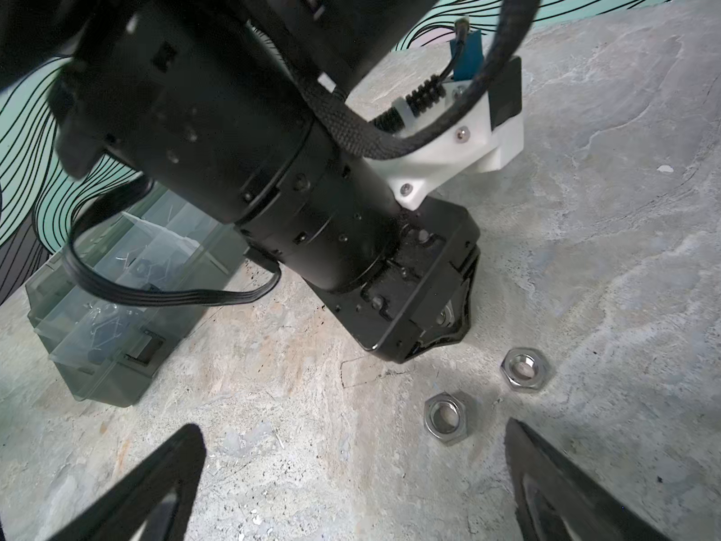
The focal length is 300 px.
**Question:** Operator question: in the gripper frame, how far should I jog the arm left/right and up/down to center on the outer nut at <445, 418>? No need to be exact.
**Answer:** 6 centimeters to the right / 7 centimeters down

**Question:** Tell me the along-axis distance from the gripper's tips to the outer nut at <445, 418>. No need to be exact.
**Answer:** 6 centimeters

